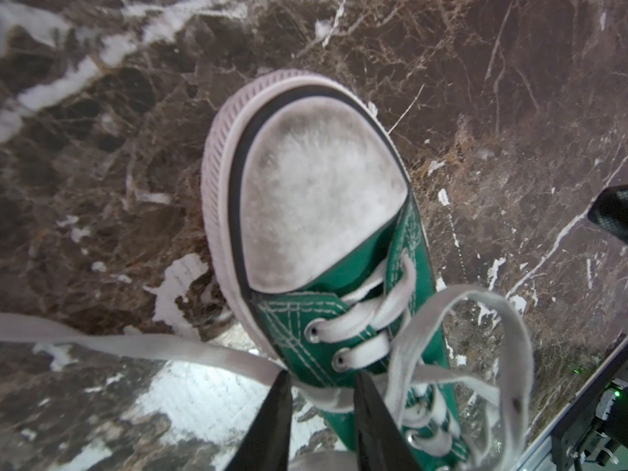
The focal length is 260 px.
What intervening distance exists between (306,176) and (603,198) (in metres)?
0.135

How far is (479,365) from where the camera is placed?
0.688 feet

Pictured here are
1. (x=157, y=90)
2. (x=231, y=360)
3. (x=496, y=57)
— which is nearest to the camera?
(x=157, y=90)

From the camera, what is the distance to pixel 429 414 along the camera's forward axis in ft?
0.353

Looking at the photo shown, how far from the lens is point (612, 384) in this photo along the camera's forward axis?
31.5 cm

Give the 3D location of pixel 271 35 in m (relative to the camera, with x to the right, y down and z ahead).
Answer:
(-0.017, -0.075, 0.105)

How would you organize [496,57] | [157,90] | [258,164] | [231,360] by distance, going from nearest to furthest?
[258,164] → [157,90] → [231,360] → [496,57]

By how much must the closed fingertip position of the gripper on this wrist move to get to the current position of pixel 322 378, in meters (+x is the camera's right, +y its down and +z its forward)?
(0.002, -0.001, 0.004)

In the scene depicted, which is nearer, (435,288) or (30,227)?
(30,227)

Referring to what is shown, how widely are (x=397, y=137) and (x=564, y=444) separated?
39.4cm

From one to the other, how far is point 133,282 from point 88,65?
70 millimetres

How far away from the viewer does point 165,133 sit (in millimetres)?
98

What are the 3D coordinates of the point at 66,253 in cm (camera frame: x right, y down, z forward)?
(-8.5, 0.6, 9.3)

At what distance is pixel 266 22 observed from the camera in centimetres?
10.4

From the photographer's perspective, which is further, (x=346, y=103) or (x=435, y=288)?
(x=435, y=288)

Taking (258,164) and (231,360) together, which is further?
(231,360)

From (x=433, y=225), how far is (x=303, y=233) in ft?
0.360

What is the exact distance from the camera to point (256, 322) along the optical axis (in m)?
0.094

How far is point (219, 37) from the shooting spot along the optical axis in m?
0.099

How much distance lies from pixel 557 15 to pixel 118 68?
25.3 cm

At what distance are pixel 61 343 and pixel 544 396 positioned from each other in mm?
395

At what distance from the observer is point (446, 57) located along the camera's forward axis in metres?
0.140

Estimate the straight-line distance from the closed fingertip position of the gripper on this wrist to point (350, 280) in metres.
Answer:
0.037

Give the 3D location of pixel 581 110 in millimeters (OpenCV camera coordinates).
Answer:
(209, -91, 200)

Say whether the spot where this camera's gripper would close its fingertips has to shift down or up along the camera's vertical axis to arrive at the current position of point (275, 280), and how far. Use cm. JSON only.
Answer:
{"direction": "up", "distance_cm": 3.8}

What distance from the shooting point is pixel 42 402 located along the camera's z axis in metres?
0.098

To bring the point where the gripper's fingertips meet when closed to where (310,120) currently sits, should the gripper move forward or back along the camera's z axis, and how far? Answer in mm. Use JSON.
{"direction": "back", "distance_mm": 18}
